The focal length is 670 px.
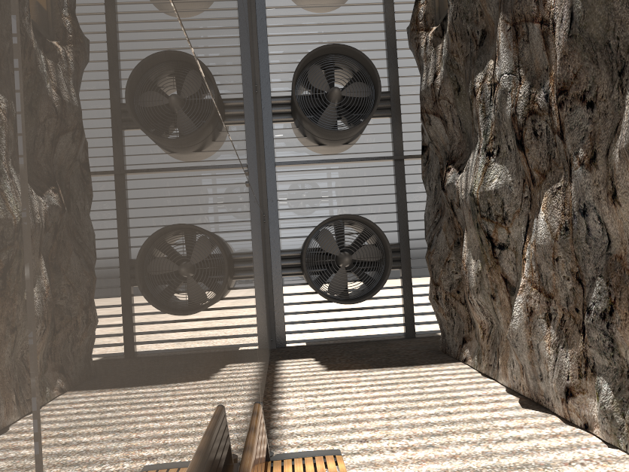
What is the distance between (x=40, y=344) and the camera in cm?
88

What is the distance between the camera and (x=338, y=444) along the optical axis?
586cm

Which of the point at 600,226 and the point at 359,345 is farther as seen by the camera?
the point at 359,345

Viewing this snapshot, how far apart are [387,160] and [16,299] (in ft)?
41.6

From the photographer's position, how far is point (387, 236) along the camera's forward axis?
13341 millimetres

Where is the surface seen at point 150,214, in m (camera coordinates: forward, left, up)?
(1.68, 0.41, 0.05)

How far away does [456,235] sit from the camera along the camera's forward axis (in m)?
10.0

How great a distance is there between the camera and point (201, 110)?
2.99 meters

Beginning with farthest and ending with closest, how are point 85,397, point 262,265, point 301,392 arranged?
point 262,265 > point 301,392 > point 85,397

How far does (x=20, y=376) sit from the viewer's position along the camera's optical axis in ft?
2.66

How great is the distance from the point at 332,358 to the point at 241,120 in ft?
18.3

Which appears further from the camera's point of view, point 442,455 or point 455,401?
point 455,401

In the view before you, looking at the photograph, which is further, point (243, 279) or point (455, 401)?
point (455, 401)

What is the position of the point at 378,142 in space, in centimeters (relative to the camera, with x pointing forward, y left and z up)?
(1320, -127, 184)

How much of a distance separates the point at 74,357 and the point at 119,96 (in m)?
0.63

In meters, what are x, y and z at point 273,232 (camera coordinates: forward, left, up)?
(13.10, 0.80, 0.07)

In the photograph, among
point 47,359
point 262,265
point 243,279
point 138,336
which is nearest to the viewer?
point 47,359

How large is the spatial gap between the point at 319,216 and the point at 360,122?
6.57 feet

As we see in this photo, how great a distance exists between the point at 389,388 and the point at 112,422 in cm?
732

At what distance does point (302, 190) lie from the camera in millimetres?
13304

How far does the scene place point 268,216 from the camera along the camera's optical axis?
13072 millimetres

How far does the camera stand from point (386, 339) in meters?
13.1

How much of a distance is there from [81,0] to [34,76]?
1.07ft
